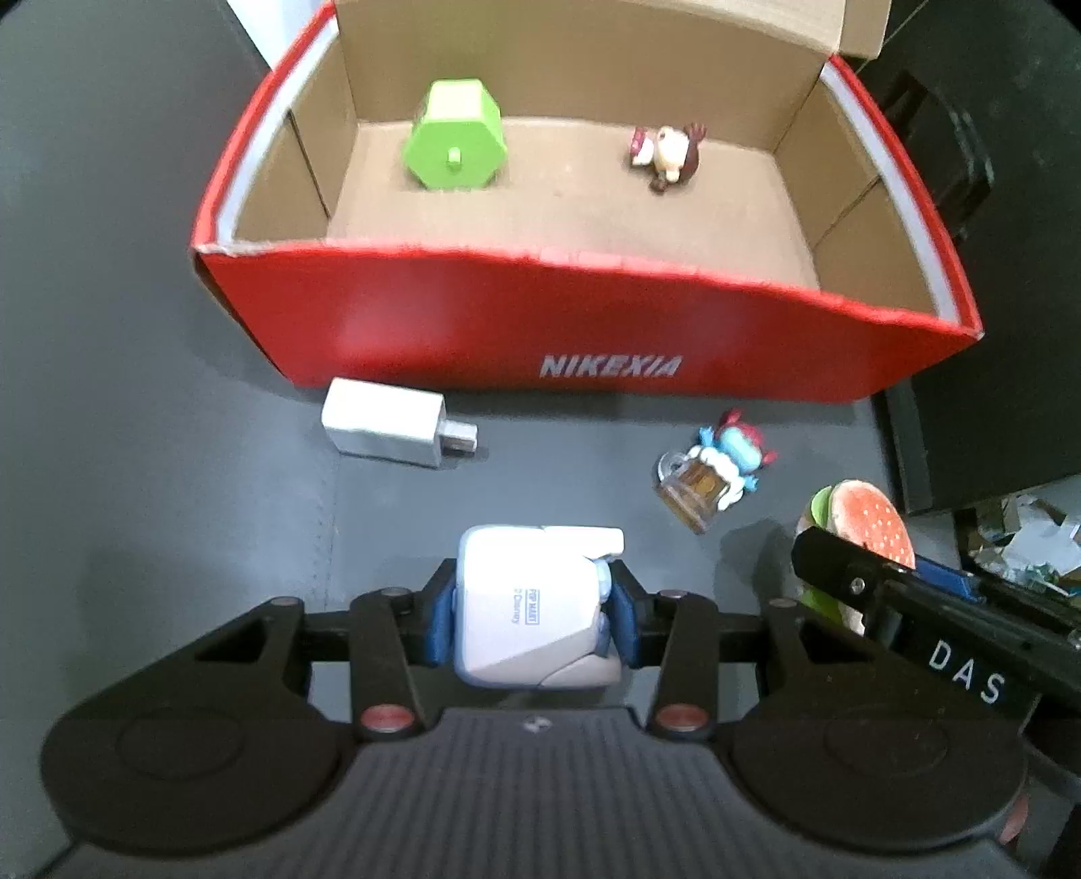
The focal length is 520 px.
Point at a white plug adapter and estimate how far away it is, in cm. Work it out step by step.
Pixel: (369, 419)
Edges: (322, 412), (476, 436)
Size in the image = √((476 − 322)² + (436 − 412)²) = 156 px
Real size ≈ 6.4 cm
Depth = focal length × real size ÷ size in the image = 520 × 6.4 ÷ 156 = 21.3 cm
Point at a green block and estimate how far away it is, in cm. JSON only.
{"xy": [456, 147], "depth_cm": 24.4}
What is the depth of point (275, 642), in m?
0.077
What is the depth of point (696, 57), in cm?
23.0
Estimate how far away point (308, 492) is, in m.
0.214
